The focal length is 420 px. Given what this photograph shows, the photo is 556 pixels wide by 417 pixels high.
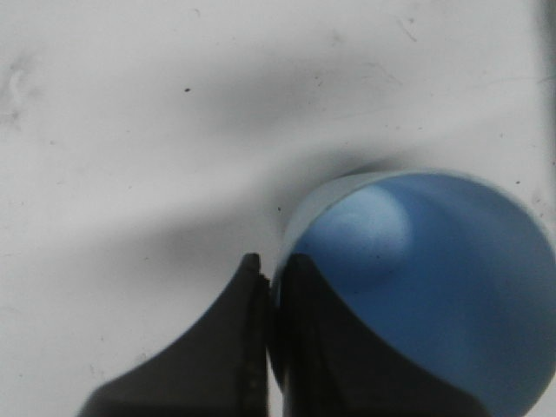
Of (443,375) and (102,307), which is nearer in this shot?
(443,375)

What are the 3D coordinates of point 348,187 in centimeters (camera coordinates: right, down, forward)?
(2.8, -0.1, 17.2)

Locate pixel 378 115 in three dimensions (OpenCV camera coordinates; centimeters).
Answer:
(4.2, -3.1, 17.9)

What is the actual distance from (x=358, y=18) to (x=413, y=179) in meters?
0.07

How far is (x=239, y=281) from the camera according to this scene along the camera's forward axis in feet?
0.34

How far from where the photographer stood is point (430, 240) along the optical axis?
0.17 meters

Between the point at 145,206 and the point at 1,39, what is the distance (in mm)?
86

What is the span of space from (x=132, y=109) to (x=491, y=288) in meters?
0.15

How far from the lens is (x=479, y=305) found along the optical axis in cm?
14.9

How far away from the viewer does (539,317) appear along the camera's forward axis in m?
0.13

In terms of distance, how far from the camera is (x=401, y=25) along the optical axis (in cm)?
17.5

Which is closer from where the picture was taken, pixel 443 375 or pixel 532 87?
pixel 443 375

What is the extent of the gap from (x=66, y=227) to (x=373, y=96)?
0.454 ft

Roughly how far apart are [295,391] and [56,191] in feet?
0.45

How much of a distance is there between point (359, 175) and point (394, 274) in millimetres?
46

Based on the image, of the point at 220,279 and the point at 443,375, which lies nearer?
the point at 443,375

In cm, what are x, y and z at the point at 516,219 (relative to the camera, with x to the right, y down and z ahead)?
(8.3, 1.1, 15.1)

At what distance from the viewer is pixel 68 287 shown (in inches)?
7.14

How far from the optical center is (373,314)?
17.7 cm

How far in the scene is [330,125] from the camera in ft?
0.58

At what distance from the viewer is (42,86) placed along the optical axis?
0.563ft
